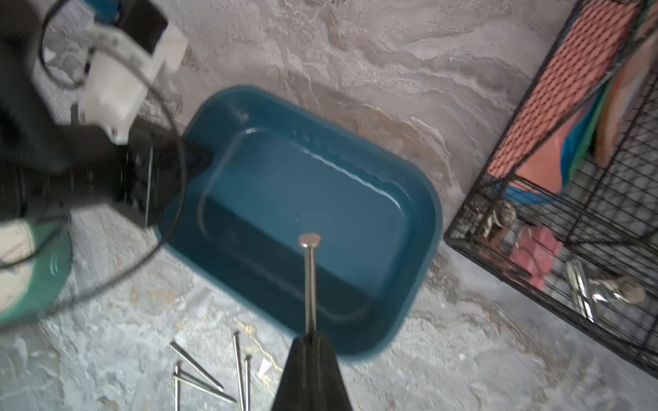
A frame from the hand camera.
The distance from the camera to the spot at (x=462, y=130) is 29.7 centimetres.
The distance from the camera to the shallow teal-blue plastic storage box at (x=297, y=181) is 30.0 centimetres.
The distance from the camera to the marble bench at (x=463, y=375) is 26.7 centimetres.
